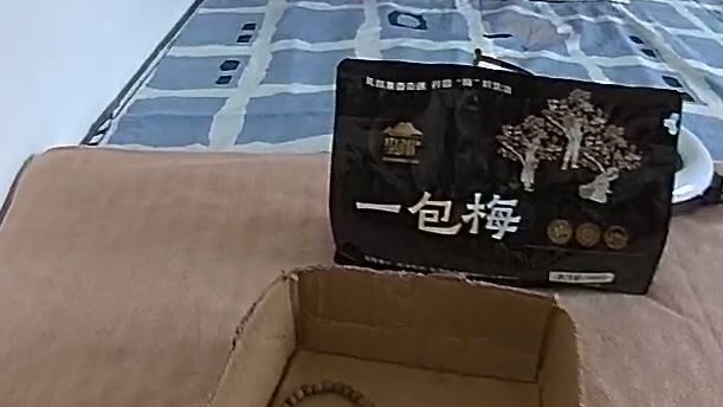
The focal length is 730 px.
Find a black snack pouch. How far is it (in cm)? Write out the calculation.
Location: (518, 178)
Edge pixels: (332, 161), (671, 191)
Size in pixels = √((671 − 332)² + (191 − 161)²) = 340 px
Physical size ≈ 23.3 cm
Distance from the camera = focal length × physical size ÷ size in pixels = 730 × 23.3 ÷ 340 = 50.0 cm
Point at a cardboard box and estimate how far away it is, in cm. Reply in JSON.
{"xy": [478, 359], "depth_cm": 43.5}
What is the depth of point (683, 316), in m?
0.505
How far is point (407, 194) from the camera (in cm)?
49.0
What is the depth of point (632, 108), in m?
0.467
